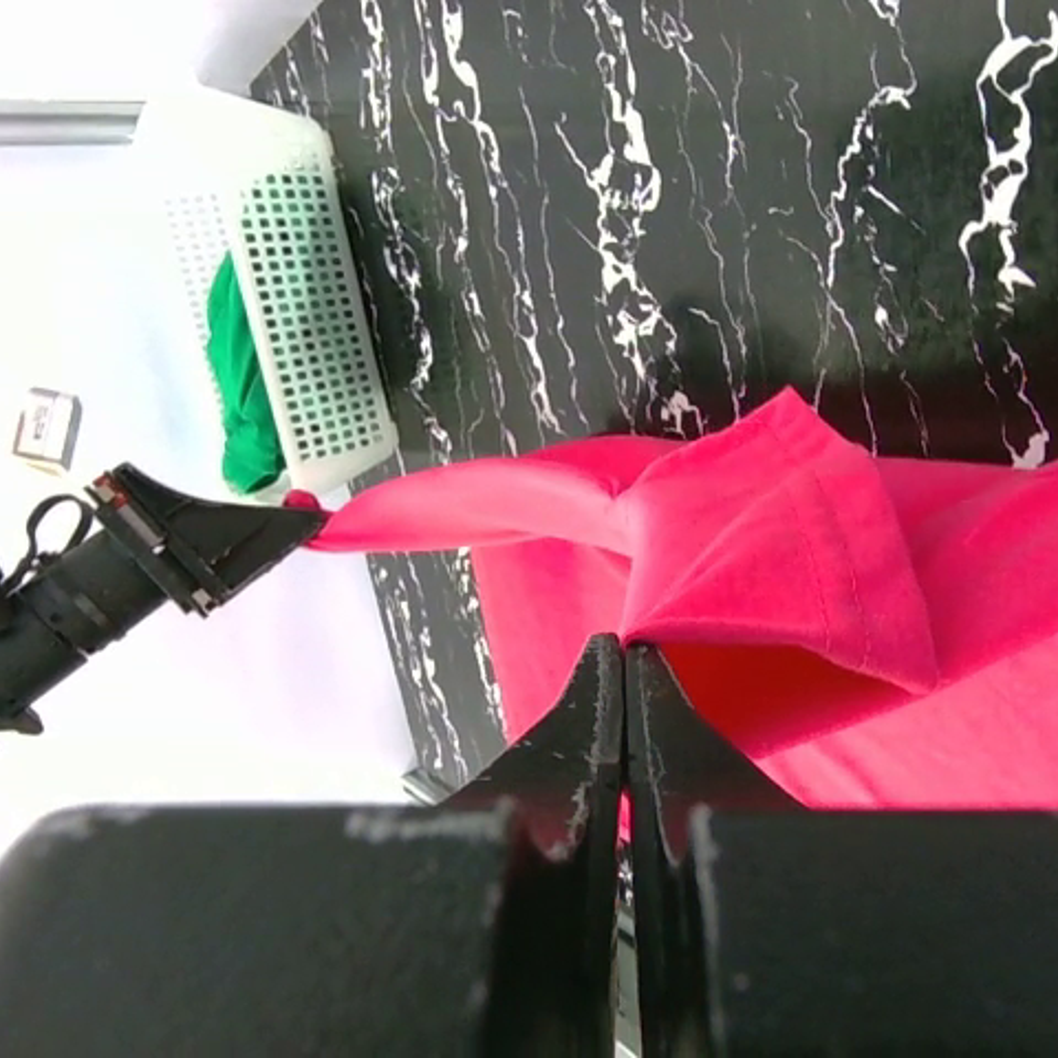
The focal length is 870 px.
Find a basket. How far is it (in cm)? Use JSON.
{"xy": [241, 175], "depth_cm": 65.0}
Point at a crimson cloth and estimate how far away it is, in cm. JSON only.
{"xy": [913, 633], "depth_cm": 16.6}
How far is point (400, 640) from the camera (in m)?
0.898
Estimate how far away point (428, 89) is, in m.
0.561
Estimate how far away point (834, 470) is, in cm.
18.1
